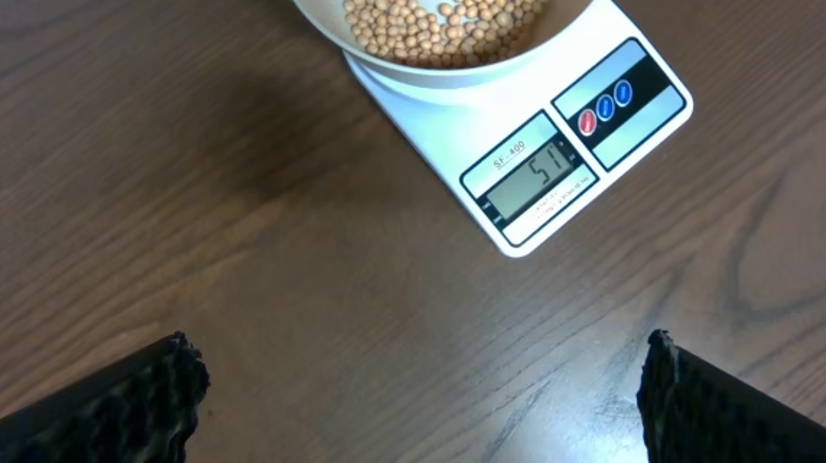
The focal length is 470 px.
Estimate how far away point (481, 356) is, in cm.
29.0
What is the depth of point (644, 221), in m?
0.299
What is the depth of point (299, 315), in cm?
29.6
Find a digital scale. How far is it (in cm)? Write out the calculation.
Position in the image: (529, 139)
Edges: (428, 161), (615, 5)
Apparent size = √((615 − 428)² + (161 − 5)²) = 244 px
Physical size ≈ 15.4 cm
Distance from the camera = focal length × physical size / apparent size = 470 × 15.4 / 244 = 29.7 cm
